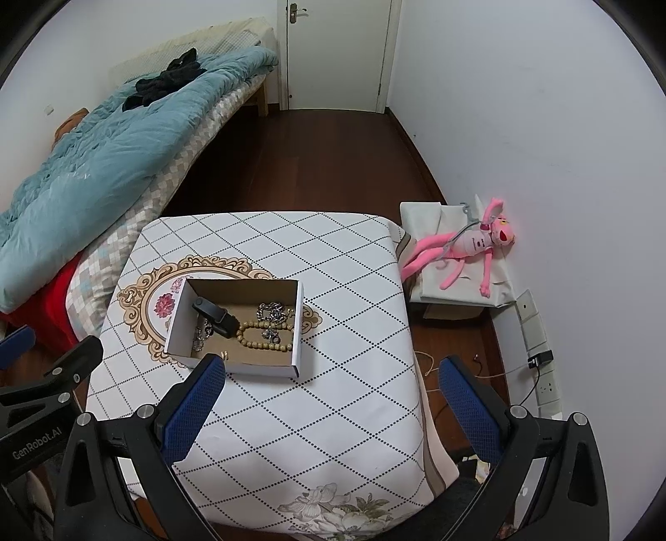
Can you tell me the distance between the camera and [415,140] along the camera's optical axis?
56.38 inches

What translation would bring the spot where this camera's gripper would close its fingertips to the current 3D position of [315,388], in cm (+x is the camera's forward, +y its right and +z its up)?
(20.5, -2.3, -10.9)

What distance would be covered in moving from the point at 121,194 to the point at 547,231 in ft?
3.61

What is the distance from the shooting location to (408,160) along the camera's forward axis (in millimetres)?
1488

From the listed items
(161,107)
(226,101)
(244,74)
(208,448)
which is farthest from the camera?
(244,74)

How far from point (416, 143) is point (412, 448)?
1.65m

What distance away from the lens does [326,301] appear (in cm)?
40.8

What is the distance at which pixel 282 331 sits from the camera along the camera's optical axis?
14.71 inches

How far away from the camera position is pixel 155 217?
55.3 centimetres

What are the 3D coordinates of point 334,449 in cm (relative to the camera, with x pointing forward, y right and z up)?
(28.8, 0.4, -22.1)

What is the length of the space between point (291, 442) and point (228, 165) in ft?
4.98

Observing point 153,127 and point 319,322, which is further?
point 153,127

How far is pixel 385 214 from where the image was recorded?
1.19 meters

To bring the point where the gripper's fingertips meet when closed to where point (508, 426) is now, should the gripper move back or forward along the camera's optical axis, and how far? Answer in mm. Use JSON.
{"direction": "back", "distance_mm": 73}

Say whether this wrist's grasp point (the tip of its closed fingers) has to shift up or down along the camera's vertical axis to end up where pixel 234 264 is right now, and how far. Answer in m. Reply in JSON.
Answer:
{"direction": "up", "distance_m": 0.070}

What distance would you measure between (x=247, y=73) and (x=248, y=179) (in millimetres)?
689

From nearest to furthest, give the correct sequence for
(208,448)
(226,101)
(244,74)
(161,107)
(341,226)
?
(208,448)
(341,226)
(161,107)
(226,101)
(244,74)

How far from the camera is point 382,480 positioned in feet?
0.86

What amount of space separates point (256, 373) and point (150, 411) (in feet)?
0.91

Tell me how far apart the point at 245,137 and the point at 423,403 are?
188.0 cm

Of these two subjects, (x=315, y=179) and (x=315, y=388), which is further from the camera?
(x=315, y=179)

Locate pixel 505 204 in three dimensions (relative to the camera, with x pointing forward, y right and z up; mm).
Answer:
(683, 581, 259)

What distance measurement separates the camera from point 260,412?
1.018 feet

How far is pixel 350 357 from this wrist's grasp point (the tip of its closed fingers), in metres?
0.24

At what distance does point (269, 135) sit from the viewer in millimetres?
1576

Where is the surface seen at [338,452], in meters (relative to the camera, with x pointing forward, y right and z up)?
(0.286, 0.010, -0.225)

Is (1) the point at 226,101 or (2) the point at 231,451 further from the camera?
(1) the point at 226,101
